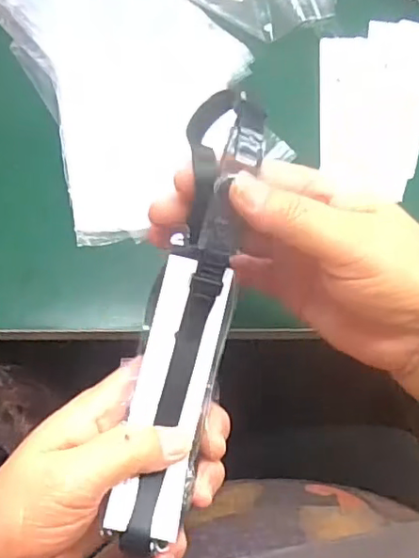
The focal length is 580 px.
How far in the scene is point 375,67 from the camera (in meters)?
0.446

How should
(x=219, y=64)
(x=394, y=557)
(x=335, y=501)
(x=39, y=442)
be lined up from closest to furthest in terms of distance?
(x=394, y=557) → (x=39, y=442) → (x=335, y=501) → (x=219, y=64)

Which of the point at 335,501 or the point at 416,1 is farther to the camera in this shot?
the point at 416,1

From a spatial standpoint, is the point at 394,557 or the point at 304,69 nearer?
the point at 394,557

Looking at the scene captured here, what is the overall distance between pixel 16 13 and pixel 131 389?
33.6 cm

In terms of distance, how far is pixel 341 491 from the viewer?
1.351 feet

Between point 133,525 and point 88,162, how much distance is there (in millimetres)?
259

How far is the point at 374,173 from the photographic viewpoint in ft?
1.348

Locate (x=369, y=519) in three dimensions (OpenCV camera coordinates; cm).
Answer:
(9.3, 14.0, 32.9)

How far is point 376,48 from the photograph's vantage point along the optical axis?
0.452 meters

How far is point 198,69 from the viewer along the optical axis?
439 millimetres

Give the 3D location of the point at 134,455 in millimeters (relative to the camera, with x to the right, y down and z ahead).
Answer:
(-33, 78, 250)

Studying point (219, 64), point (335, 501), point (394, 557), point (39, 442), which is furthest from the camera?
point (219, 64)

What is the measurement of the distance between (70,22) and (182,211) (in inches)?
9.99

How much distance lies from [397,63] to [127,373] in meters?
0.321

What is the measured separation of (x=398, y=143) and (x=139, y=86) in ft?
0.639

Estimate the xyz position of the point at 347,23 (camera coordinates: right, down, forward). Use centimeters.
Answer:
(10.7, -19.9, 46.1)

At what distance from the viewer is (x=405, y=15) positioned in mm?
464

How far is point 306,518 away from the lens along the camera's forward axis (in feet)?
1.090

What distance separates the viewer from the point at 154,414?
11.01 inches

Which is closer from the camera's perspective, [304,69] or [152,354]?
[152,354]

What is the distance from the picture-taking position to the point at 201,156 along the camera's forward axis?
27.9 centimetres

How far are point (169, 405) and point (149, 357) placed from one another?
26 mm
